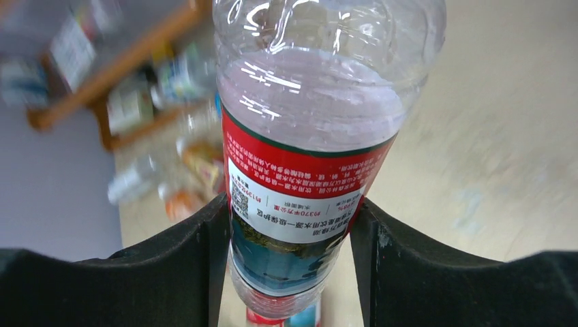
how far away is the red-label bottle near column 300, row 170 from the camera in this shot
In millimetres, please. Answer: 88mm
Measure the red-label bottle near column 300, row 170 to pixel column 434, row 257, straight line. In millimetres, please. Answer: 42mm
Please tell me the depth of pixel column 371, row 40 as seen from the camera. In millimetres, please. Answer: 77mm
